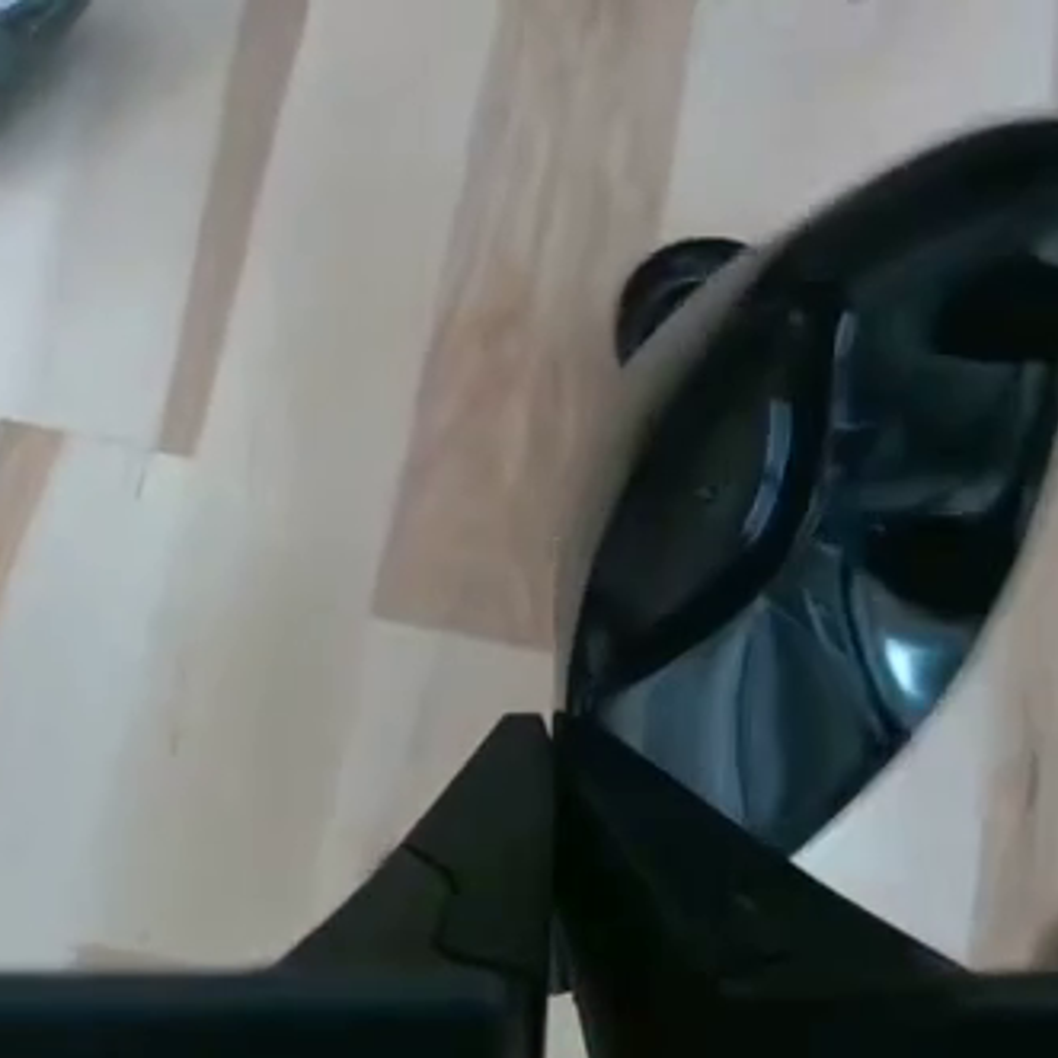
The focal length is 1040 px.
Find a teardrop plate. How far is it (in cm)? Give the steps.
Position in the image: (855, 525)
Opposite edges: (674, 379), (1026, 523)
Size in the image = √((1026 − 674)² + (523 − 379)²) = 380 px
Actual size ≈ 4.0 cm
Depth = focal length × actual size ÷ size in the image = 1040 × 4.0 ÷ 380 = 10.9 cm
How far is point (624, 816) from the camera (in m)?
0.081
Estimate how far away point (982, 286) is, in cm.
9.5
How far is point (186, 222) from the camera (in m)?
0.230
